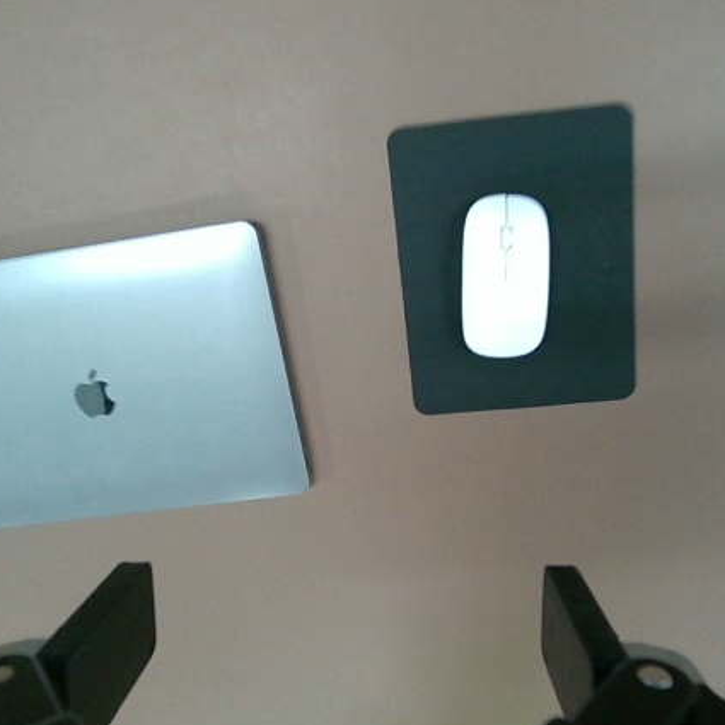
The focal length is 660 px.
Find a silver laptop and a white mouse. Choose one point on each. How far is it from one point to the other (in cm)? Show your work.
Silver laptop: pixel (101, 379), depth ≈ 49.9 cm
White mouse: pixel (507, 237), depth ≈ 43.6 cm
Difference across the image ≈ 31.1 cm
Depth difference = 49.9 - 43.6 = 6.3 cm
Straight-line distance = √(difference across the image² + depth difference²) = √(31.1² + 6.3²) = 31.7 cm
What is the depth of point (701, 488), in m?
0.51
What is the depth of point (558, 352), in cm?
48.5
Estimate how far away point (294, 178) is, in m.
0.46
